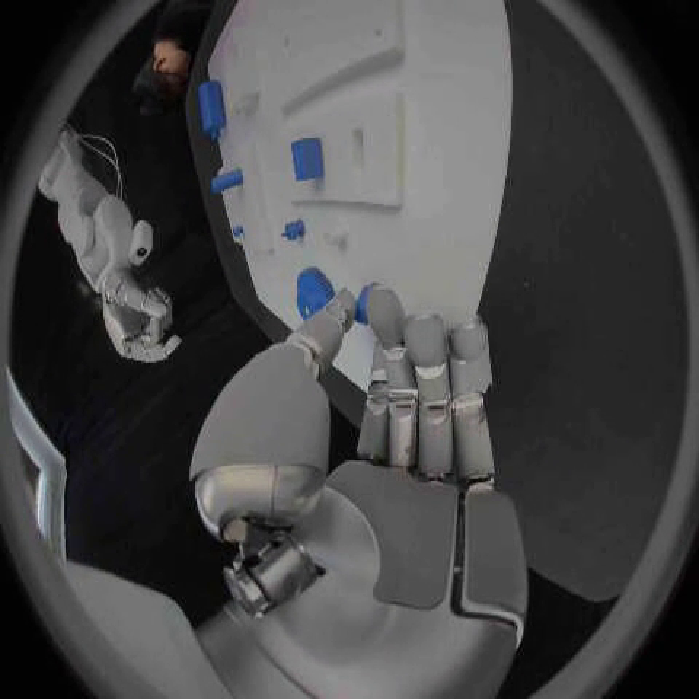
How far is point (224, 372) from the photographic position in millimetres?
826

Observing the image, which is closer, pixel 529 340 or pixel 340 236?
pixel 529 340

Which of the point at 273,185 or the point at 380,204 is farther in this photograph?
the point at 273,185

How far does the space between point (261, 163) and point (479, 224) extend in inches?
8.51

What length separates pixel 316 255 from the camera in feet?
0.588

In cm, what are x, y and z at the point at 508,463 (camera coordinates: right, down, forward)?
(13.4, 7.9, 13.1)

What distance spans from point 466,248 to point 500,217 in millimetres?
22

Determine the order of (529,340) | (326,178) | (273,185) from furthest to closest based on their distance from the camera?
1. (273,185)
2. (326,178)
3. (529,340)

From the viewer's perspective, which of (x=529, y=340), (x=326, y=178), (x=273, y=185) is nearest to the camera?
(x=529, y=340)

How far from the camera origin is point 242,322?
1.064 meters

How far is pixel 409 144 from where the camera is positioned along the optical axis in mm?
80

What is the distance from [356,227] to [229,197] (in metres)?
0.254

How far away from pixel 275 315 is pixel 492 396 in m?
0.384

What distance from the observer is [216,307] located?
115.7cm

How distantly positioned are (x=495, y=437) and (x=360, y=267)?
156mm

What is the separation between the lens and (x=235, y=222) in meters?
0.262

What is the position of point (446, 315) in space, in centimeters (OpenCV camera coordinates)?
(5.7, -1.7, 11.6)

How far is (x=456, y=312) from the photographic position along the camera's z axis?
109 millimetres

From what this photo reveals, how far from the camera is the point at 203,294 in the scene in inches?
41.30

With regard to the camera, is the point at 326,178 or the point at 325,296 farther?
the point at 325,296

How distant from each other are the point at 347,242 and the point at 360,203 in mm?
30

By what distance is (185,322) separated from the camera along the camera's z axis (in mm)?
1024

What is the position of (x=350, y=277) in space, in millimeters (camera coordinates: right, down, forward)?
(-4, -49, 162)
